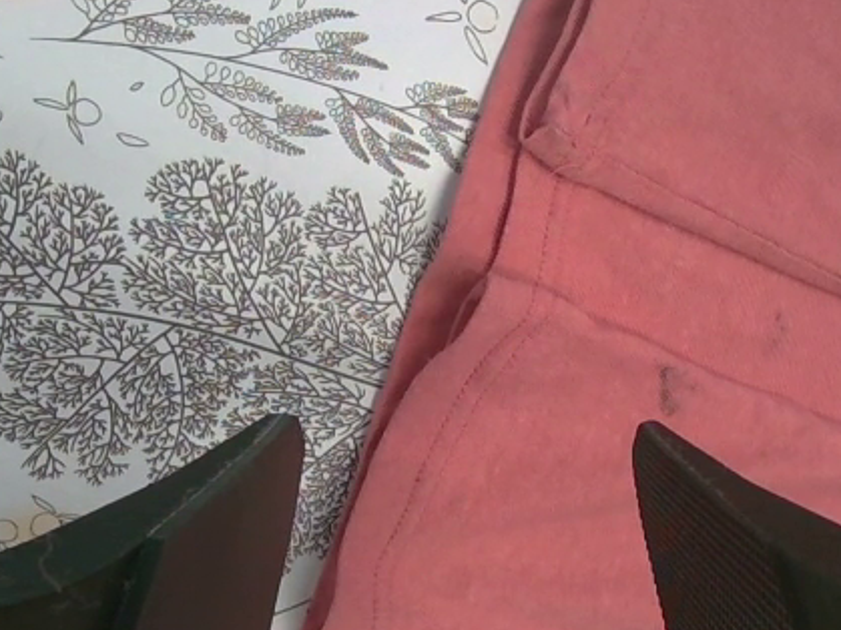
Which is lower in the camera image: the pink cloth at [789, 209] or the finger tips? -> The finger tips
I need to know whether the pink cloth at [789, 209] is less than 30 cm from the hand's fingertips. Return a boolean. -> True
